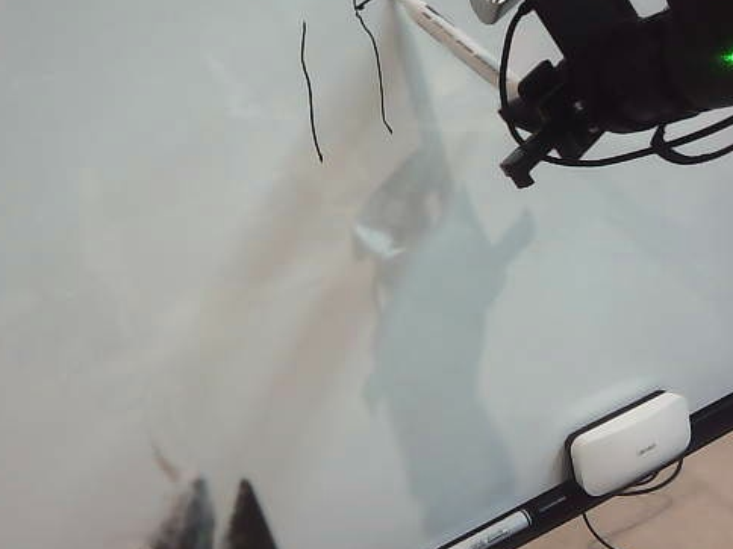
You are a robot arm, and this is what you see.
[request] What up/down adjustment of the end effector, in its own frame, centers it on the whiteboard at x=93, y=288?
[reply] Down by 8 inches.
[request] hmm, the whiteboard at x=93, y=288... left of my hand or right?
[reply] Left.
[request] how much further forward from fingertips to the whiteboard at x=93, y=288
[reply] 13 inches.
